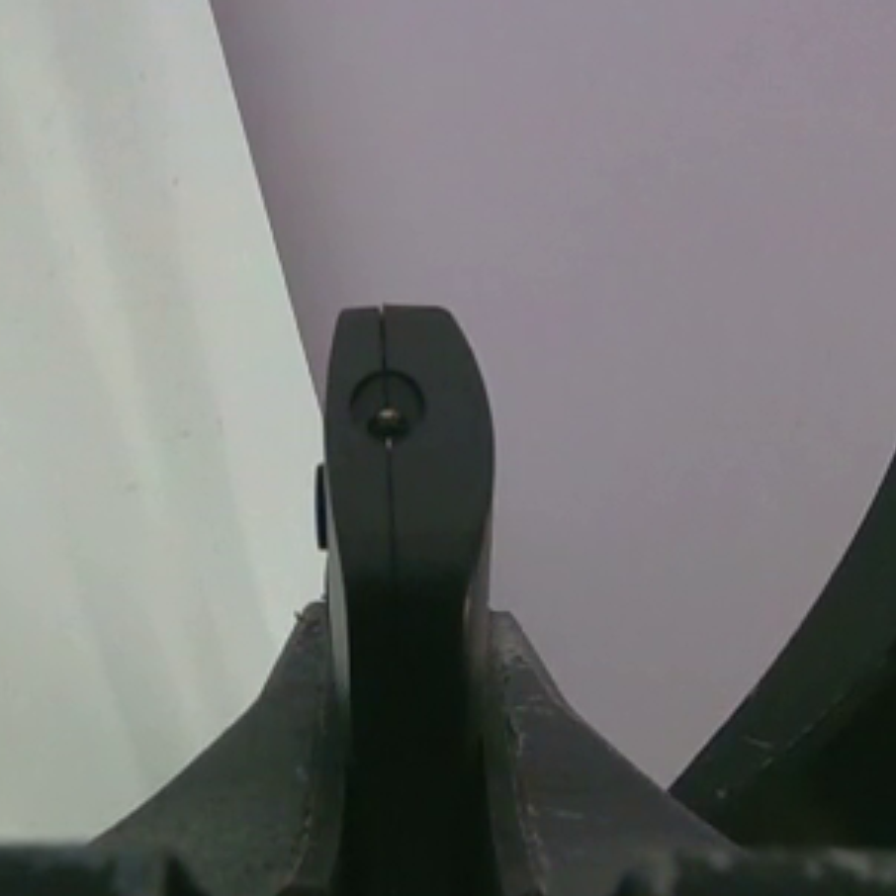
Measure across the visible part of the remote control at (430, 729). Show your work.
Actual size ≈ 1.1 cm
Endpoints: (345, 729), (479, 729)
Apparent size = 479 - 345 = 134 px
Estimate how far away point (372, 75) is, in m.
0.730
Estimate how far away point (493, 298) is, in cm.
74.3
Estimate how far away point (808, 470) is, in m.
0.729
